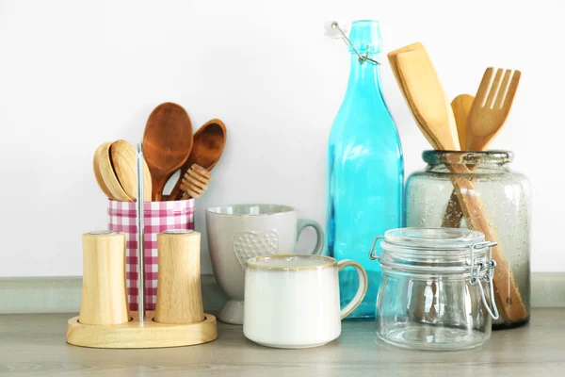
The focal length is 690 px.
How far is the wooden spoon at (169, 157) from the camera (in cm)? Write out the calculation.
Edge pixels: (161, 103), (161, 200)
Actual size across the view ≈ 13.8 cm
Size in the image = 200 - 103 = 97 px
Depth = focal length * actual size / size in the image = 690 * 13.8 / 97 = 98.2 cm
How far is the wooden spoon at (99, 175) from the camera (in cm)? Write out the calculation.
Edge pixels: (105, 142), (109, 199)
Actual size across the view ≈ 7.3 cm
Size in the image = sqrt((109 - 105)^2 + (199 - 142)^2) = 57 px
Depth = focal length * actual size / size in the image = 690 * 7.3 / 57 = 88.4 cm
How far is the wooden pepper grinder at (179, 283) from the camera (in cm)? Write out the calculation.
Edge pixels: (179, 230), (179, 324)
Actual size across the view ≈ 11.5 cm
Size in the image = 324 - 230 = 94 px
Depth = focal length * actual size / size in the image = 690 * 11.5 / 94 = 84.4 cm
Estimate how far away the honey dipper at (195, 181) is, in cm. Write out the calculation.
Edge pixels: (202, 167), (183, 199)
Actual size across the view ≈ 5.1 cm
Size in the image = sqrt((202 - 183)^2 + (199 - 167)^2) = 37 px
Depth = focal length * actual size / size in the image = 690 * 5.1 / 37 = 95.1 cm
